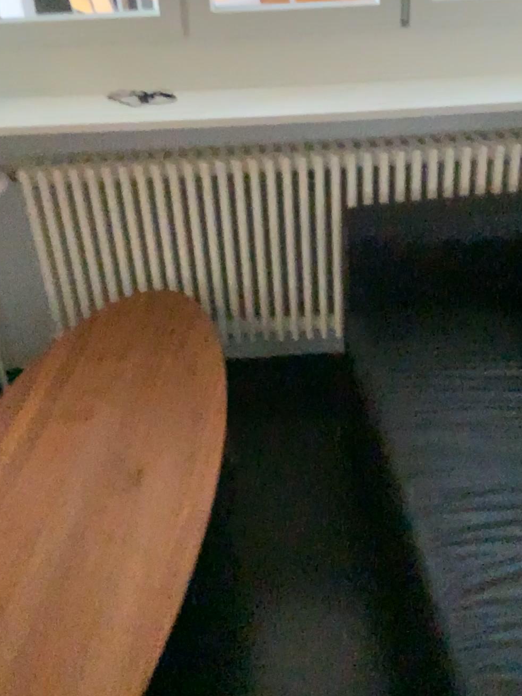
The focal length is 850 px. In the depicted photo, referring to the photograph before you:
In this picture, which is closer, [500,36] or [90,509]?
[90,509]

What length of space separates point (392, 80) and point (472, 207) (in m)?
0.47

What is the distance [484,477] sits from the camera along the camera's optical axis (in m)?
1.65

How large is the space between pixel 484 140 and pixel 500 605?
1.44 meters

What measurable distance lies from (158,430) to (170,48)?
1.19 m

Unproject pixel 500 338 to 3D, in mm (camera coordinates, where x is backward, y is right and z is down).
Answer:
(-2127, 604, -23)

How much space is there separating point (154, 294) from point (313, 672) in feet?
3.84

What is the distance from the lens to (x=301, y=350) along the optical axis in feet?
9.05

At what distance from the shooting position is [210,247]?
8.51 feet

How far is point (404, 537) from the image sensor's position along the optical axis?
191 cm

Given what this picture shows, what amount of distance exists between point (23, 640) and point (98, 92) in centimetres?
165

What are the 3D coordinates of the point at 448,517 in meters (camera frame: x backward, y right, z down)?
(-1.56, 0.35, 0.31)

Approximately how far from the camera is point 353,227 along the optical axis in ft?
7.25

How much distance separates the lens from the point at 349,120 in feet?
7.38

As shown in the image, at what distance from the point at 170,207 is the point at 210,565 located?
105cm

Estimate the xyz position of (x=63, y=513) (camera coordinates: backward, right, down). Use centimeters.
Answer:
(-169, -39, 32)

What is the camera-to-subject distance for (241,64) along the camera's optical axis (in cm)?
247

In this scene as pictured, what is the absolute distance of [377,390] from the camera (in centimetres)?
200

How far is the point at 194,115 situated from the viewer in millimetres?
2340
